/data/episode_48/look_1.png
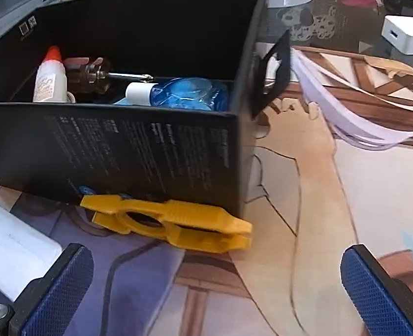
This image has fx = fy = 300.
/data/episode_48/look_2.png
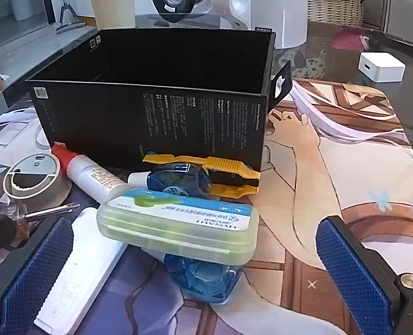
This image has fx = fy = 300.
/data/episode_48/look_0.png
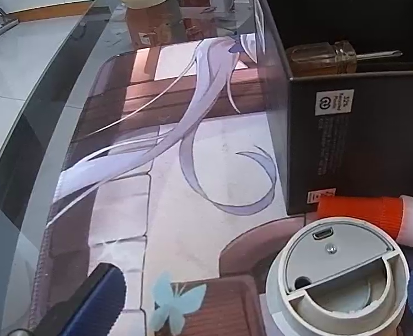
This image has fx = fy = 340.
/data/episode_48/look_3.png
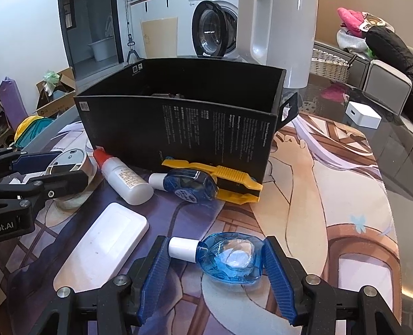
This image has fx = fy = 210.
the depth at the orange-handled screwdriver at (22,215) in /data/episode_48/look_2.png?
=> Depth: 0.168 m.
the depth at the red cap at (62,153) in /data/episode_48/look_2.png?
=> Roughly 0.207 m from the viewpoint.
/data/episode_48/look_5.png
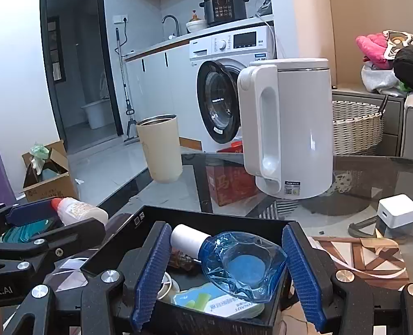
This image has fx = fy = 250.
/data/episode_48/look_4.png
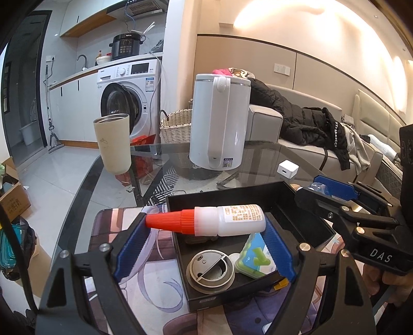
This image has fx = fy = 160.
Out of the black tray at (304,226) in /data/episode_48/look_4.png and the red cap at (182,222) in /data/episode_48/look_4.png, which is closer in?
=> The red cap, by the look of it.
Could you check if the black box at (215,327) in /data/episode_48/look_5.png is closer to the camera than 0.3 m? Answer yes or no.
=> yes
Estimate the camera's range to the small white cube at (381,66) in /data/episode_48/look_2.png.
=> That's 0.305 m.
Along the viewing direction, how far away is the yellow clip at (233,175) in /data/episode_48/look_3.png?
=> The yellow clip at (233,175) in /data/episode_48/look_3.png sits about 0.136 m away.
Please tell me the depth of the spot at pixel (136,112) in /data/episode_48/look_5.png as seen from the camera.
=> Roughly 2.473 m from the viewpoint.
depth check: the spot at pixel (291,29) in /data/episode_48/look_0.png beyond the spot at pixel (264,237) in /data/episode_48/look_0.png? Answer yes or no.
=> yes
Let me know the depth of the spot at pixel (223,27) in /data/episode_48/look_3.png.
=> Somewhere near 0.977 m.
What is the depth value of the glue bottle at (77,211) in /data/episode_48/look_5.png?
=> It's about 0.160 m away.
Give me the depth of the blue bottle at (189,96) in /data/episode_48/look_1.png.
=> It's 0.154 m away.
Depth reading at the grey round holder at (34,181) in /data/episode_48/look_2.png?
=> Roughly 0.186 m.
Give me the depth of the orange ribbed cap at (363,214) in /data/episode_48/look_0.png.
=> The depth is 0.123 m.
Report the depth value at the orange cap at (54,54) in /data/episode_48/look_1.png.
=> Approximately 0.192 m.
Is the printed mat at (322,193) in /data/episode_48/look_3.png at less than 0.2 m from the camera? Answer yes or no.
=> yes
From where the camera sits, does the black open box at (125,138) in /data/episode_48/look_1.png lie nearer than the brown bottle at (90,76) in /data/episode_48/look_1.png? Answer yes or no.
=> yes
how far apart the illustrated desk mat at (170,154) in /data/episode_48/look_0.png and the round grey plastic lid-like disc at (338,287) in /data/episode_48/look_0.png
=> About 0.114 m.
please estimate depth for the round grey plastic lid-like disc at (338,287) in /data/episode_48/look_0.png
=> It's 0.108 m away.
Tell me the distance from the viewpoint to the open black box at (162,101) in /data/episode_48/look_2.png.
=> It's roughly 0.167 m from the lens.
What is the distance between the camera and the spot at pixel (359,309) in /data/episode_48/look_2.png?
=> Its depth is about 0.074 m.
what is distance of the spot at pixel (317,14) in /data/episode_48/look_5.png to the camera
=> I'd say 1.091 m.
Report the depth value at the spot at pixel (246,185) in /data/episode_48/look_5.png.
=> Around 0.460 m.
